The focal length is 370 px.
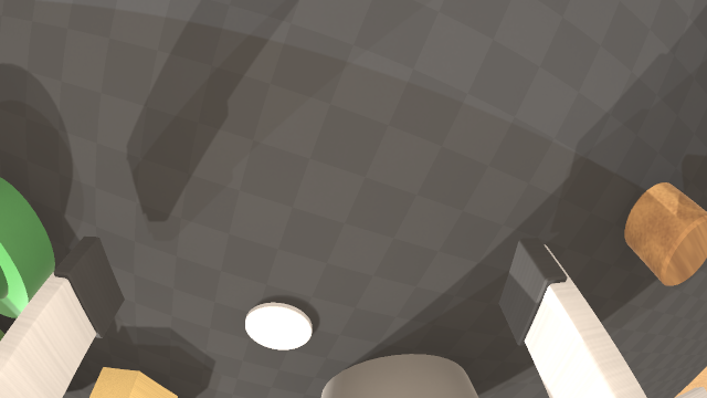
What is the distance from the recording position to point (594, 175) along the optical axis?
0.09 m

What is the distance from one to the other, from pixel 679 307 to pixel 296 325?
192mm

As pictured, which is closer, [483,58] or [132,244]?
[483,58]

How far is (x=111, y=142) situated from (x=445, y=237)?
0.312ft

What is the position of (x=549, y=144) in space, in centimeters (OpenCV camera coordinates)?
(5.2, -1.5, 8.8)

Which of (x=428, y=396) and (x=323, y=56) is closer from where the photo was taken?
(x=323, y=56)

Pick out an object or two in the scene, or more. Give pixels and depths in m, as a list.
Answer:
- coin (278, 326): 0.113 m
- cylinder (667, 233): 0.082 m

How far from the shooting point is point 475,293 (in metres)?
0.11

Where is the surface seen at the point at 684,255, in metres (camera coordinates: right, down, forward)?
(0.102, 0.018, 0.080)

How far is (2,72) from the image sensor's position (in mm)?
68

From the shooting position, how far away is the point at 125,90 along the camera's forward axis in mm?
75

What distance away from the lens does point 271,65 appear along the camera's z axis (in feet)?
0.25

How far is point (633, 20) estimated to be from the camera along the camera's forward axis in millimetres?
70

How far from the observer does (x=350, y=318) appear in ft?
0.38

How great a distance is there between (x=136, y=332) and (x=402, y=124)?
4.78 inches

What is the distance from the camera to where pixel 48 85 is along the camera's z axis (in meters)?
0.07

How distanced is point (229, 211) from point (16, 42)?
0.08 meters
